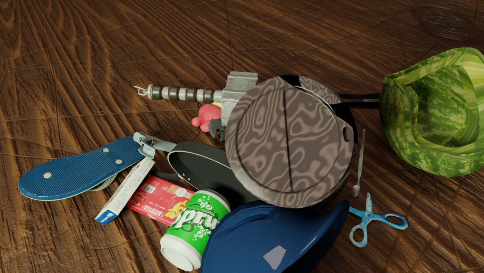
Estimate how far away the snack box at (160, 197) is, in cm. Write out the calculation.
Opposite edges: (127, 205), (194, 192)
Physical size parallel to the image plane ≈ 15.0 cm
Size in pixels = √((194 − 127)² + (205 − 192)²) = 68 px
Focal length ≈ 350 px
Depth = focal length × physical size ÷ size in pixels = 350 × 15.0 ÷ 68 = 77.2 cm
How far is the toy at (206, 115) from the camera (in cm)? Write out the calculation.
Opposite edges: (219, 102), (198, 126)
Physical size parallel to the image plane ≈ 8.5 cm
Size in pixels = √((219 − 198)² + (126 − 102)²) = 32 px
Depth = focal length × physical size ÷ size in pixels = 350 × 8.5 ÷ 32 = 93.0 cm
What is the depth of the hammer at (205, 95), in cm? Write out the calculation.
Opposite edges: (139, 95), (258, 76)
Physical size parallel to the image plane ≈ 30.5 cm
Size in pixels = √((258 − 139)² + (95 − 76)²) = 121 px
Depth = focal length × physical size ÷ size in pixels = 350 × 30.5 ÷ 121 = 88.2 cm
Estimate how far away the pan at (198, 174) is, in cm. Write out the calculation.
Opposite edges: (167, 160), (258, 199)
Physical size parallel to the image plane ≈ 19.9 cm
Size in pixels = √((258 − 167)² + (199 − 160)²) = 99 px
Depth = focal length × physical size ÷ size in pixels = 350 × 19.9 ÷ 99 = 70.4 cm
